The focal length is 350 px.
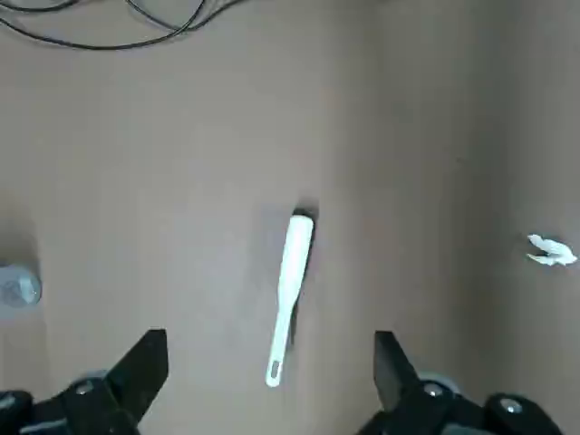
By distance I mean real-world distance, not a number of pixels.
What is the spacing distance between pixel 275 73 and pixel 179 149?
8.14 inches

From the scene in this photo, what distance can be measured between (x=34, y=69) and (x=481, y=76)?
75.6 cm

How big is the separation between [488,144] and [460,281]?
0.778ft

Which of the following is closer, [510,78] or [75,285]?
[510,78]

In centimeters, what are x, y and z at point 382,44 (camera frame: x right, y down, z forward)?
(15.1, -29.4, 57.7)

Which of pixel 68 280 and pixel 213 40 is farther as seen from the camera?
pixel 68 280

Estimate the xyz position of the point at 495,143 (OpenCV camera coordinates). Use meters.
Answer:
(0.341, -0.132, 0.585)

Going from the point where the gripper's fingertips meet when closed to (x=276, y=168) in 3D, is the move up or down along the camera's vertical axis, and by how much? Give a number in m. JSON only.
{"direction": "up", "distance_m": 0.143}

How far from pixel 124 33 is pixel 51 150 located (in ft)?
0.787

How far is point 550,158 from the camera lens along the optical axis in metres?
0.583

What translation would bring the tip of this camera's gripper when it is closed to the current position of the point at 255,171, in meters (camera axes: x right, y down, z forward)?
(-0.054, -0.138, 0.446)

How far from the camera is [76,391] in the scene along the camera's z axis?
0.313 feet

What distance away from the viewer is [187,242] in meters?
0.619

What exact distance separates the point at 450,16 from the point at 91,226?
709 millimetres

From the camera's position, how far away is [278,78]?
588 mm

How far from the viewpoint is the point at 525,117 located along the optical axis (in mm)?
579

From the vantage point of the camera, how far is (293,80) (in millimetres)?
587

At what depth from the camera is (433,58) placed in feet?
1.890

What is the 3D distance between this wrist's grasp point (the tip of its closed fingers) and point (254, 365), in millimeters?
527

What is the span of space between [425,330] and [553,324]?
0.222m

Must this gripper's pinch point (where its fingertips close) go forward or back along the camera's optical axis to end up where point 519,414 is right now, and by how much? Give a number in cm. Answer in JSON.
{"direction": "back", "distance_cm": 7.0}

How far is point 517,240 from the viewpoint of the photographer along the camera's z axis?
598 millimetres

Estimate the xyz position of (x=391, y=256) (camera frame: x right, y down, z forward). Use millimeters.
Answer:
(174, 58, 608)

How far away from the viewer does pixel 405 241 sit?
0.605 metres
